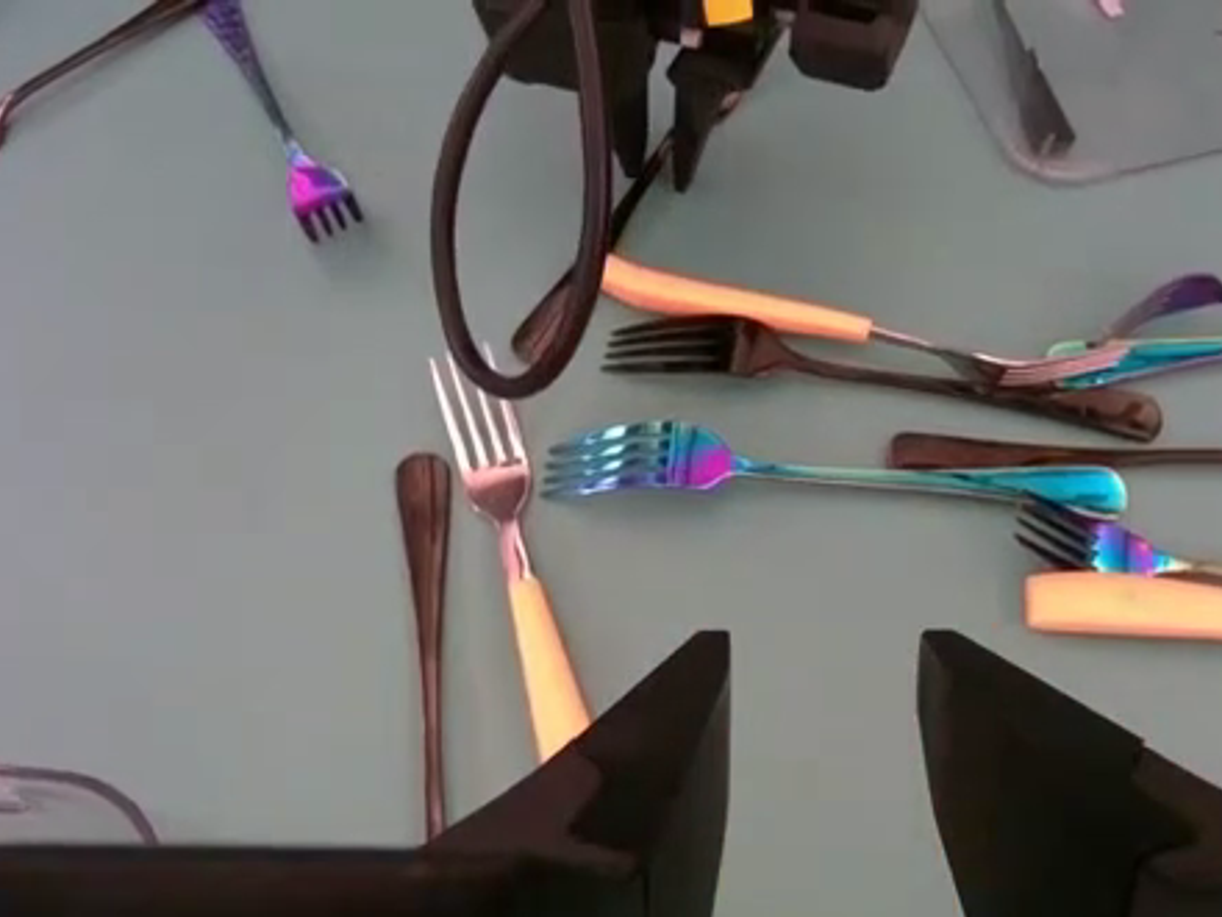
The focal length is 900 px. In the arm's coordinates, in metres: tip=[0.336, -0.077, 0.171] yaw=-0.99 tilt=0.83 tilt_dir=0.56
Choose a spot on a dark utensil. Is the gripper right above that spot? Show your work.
Dark utensil: pixel (426, 473)
Going straight down, the gripper lands at: (759, 848)
Error right in the image ≈ -0.117 m
Error up in the image ≈ 0.124 m
Image right, in the arm's axes = (cos(yaw), sin(yaw)) = (cos(-0.99), sin(-0.99)) = (0.549, -0.836)
Image up, in the arm's axes = (-sin(yaw), cos(yaw)) = (0.836, 0.549)
Move = error right × image right + error up × image up = -0.117 × (0.549, -0.836) + 0.124 × (0.836, 0.549) = (0.039, 0.166) m
New position = tip + move = (0.336, -0.077) + (0.039, 0.166) = (0.375, 0.089) m
Distance to move = √(0.039² + 0.166²) = 0.171 m
Lined up (within 0.02 m)? 0.171 ≥ 0.02, so no
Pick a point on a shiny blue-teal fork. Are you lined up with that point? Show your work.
Shiny blue-teal fork: pixel (659, 454)
Going straight down, the gripper lands at: (759, 848)
Error right in the image ≈ -0.034 m
Error up in the image ≈ 0.122 m
Image right, in the arm's axes = (cos(yaw), sin(yaw)) = (cos(-0.99), sin(-0.99)) = (0.549, -0.836)
Image up, in the arm's axes = (-sin(yaw), cos(yaw)) = (0.836, 0.549)
Move = error right × image right + error up × image up = -0.034 × (0.549, -0.836) + 0.122 × (0.836, 0.549) = (0.083, 0.095) m
New position = tip + move = (0.336, -0.077) + (0.083, 0.095) = (0.419, 0.018) m
Distance to move = √(0.083² + 0.095²) = 0.126 m
Lined up (within 0.02 m)? 0.126 ≥ 0.02, so no
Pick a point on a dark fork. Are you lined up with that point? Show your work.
Dark fork: pixel (684, 345)
Going straight down, the gripper lands at: (759, 848)
Error right in the image ≈ -0.027 m
Error up in the image ≈ 0.172 m
Image right, in the arm's axes = (cos(yaw), sin(yaw)) = (cos(-0.99), sin(-0.99)) = (0.549, -0.836)
Image up, in the arm's axes = (-sin(yaw), cos(yaw)) = (0.836, 0.549)
Move = error right × image right + error up × image up = -0.027 × (0.549, -0.836) + 0.172 × (0.836, 0.549) = (0.129, 0.117) m
New position = tip + move = (0.336, -0.077) + (0.129, 0.117) = (0.465, 0.040) m
Distance to move = √(0.129² + 0.117²) = 0.174 m
Lined up (within 0.02 m)? 0.174 ≥ 0.02, so no
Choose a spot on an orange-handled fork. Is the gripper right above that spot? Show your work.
Orange-handled fork: pixel (665, 293)
Going straight down, the gripper lands at: (759, 848)
Error right in the image ≈ -0.035 m
Error up in the image ≈ 0.193 m
Image right, in the arm's axes = (cos(yaw), sin(yaw)) = (cos(-0.99), sin(-0.99)) = (0.549, -0.836)
Image up, in the arm's axes = (-sin(yaw), cos(yaw)) = (0.836, 0.549)
Move = error right × image right + error up × image up = -0.035 × (0.549, -0.836) + 0.193 × (0.836, 0.549) = (0.142, 0.135) m
New position = tip + move = (0.336, -0.077) + (0.142, 0.135) = (0.478, 0.058) m
Distance to move = √(0.142² + 0.135²) = 0.196 m
Lined up (within 0.02 m)? 0.196 ≥ 0.02, so no
